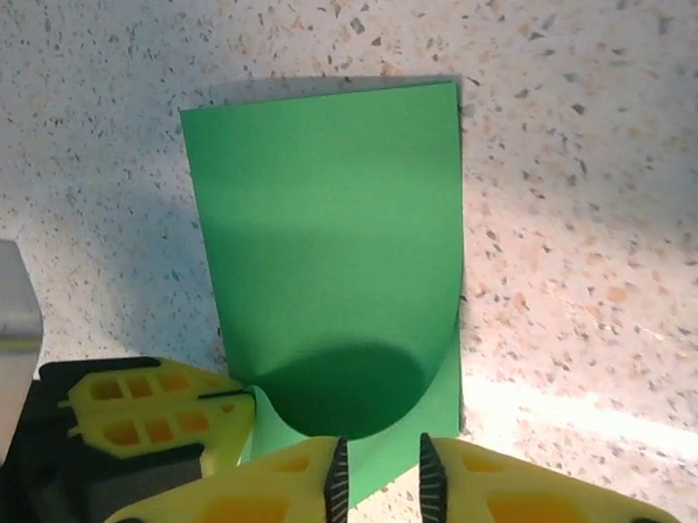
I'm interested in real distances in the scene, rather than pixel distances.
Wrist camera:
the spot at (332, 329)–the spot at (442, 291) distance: 4 cm
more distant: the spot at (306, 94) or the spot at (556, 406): The spot at (306, 94)
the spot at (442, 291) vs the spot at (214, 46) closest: The spot at (442, 291)
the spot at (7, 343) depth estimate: 11 cm
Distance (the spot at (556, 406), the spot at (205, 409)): 12 cm
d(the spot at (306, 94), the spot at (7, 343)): 10 cm
